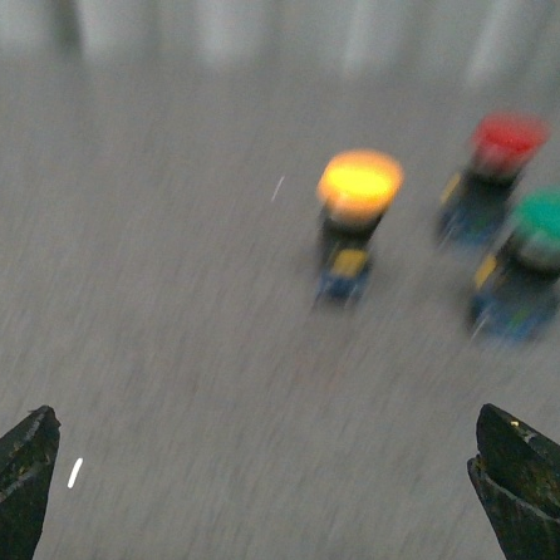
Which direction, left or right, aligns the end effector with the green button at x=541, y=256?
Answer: It's right for the green button at x=541, y=256.
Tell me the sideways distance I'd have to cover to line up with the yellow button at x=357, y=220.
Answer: Around 6.3 centimetres to the right.
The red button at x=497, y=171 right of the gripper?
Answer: yes
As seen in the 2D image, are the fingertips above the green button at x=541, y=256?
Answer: No.
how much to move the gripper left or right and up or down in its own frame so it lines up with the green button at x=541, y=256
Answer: The gripper should go 13.6 centimetres to the right and 2.0 centimetres down.
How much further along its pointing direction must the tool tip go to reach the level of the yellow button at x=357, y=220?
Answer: Estimated 16.3 centimetres.
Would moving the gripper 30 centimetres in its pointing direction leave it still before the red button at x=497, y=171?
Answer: no
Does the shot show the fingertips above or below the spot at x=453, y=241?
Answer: In the shot, the fingertips are below the spot at x=453, y=241.
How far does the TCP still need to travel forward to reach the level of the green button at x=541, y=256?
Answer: Estimated 12.4 centimetres.
